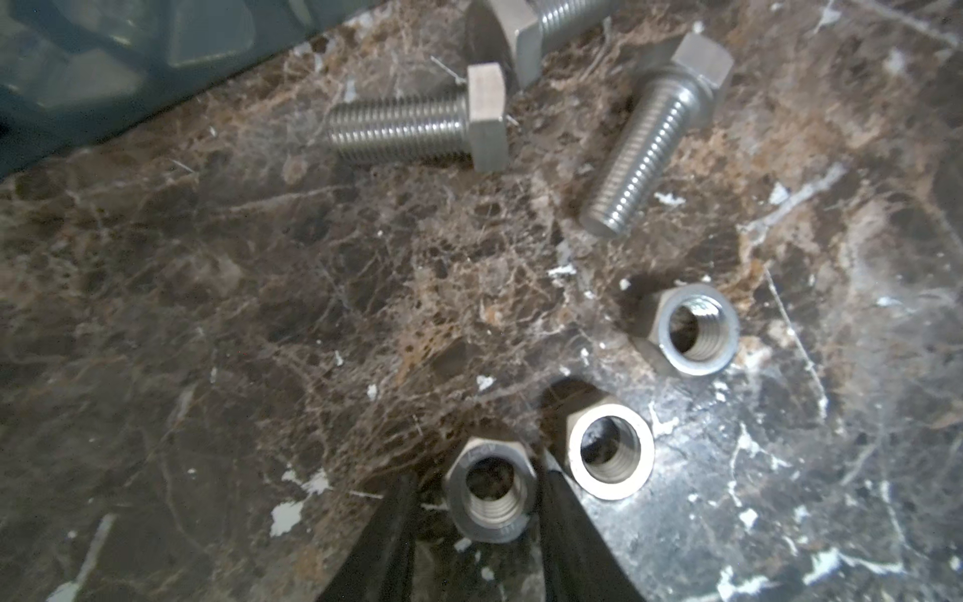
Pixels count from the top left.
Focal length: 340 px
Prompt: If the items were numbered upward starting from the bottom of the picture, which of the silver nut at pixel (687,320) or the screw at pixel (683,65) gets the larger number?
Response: the screw

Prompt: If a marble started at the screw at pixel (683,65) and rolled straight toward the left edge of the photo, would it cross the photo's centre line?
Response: yes

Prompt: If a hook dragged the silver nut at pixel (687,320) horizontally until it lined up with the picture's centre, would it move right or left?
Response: left

